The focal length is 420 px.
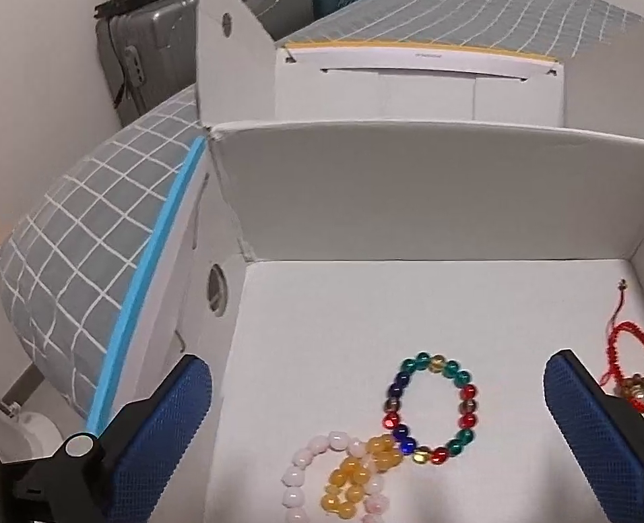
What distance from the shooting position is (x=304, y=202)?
274 millimetres

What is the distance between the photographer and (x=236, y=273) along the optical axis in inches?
11.75

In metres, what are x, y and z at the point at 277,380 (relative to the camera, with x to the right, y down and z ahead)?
(-0.030, 0.076, 0.259)

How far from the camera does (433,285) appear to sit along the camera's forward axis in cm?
29.4

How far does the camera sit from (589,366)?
234mm

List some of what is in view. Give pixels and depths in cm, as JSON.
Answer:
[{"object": "white box", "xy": [447, 178], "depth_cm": 25.0}]

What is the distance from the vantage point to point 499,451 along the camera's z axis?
211 mm

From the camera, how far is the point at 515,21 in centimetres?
75.9

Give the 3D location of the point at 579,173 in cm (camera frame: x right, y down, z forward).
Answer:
(17.0, -5.8, 23.2)

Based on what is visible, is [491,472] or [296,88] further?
[296,88]

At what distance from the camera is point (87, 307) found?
313 mm

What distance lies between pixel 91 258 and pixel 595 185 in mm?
419

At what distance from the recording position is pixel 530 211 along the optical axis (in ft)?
0.86

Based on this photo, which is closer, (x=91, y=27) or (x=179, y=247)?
(x=179, y=247)

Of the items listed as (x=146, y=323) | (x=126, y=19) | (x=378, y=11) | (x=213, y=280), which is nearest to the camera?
(x=146, y=323)

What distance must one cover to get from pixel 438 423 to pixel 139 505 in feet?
0.64

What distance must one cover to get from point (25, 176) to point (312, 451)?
0.84 meters

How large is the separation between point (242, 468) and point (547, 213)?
0.26 meters
